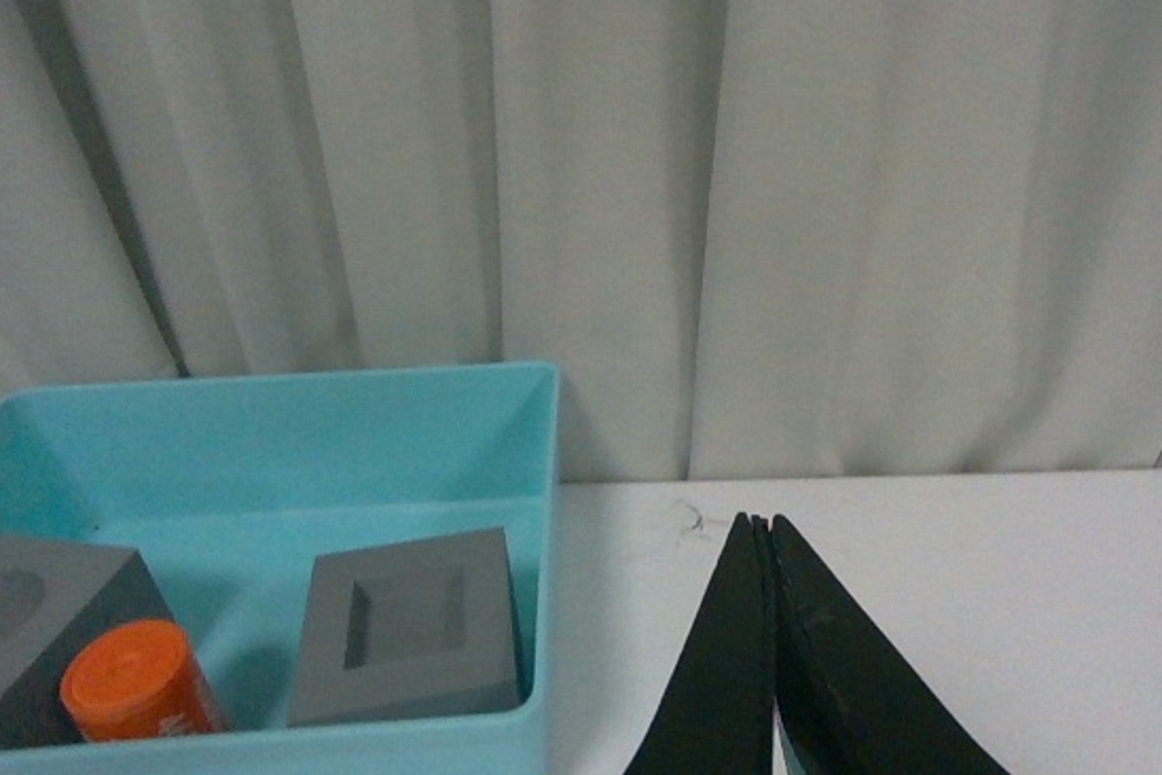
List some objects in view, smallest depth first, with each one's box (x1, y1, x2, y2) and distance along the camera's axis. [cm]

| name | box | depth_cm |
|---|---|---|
| orange cylinder | [59, 620, 226, 741] | 34.1 |
| gray block | [288, 527, 521, 726] | 37.4 |

